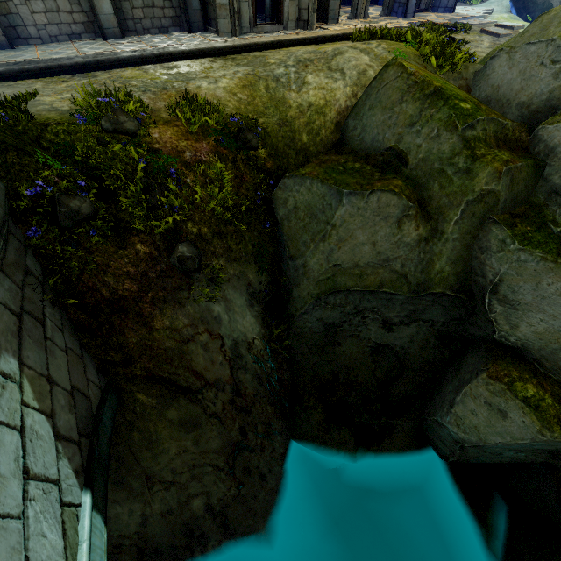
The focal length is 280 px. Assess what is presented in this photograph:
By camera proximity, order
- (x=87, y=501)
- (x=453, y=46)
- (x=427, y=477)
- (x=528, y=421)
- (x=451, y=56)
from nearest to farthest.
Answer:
(x=87, y=501), (x=528, y=421), (x=451, y=56), (x=453, y=46), (x=427, y=477)

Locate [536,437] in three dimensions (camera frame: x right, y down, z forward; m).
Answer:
(4.79, 2.95, 5.25)

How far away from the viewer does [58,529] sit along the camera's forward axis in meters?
2.30

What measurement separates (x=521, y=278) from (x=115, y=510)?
9.38m

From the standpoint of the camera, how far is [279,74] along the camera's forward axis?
823 centimetres

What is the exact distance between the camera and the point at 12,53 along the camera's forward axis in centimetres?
875

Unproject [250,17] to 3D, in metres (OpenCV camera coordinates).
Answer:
(-1.18, -10.24, 10.95)

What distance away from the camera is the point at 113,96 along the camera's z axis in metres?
6.25

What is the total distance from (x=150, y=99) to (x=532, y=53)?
29.5 ft

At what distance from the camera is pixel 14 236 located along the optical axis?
406 centimetres

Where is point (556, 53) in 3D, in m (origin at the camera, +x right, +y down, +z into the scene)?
(5.81, -4.79, 5.91)

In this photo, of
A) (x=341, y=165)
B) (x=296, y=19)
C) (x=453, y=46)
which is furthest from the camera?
(x=296, y=19)

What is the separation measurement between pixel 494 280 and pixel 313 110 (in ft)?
20.9

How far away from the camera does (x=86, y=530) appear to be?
8.32 feet

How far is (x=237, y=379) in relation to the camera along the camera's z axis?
22.4 ft

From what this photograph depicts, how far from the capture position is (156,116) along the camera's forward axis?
643 cm

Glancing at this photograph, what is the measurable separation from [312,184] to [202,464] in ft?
23.0

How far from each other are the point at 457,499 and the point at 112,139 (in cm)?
1269

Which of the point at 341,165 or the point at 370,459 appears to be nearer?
the point at 341,165

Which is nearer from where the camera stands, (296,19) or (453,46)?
(453,46)

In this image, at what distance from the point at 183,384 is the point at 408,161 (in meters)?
7.06

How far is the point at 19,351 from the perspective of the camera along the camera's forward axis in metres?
2.93

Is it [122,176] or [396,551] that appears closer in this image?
[122,176]
